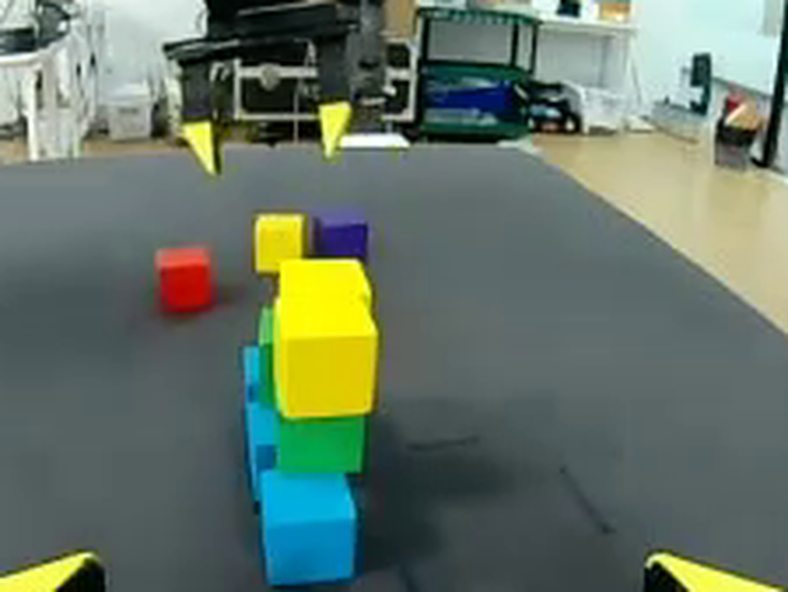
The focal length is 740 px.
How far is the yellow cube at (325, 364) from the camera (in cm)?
24.1
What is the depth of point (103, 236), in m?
0.531
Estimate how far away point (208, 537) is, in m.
0.261
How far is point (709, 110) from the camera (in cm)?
457.6
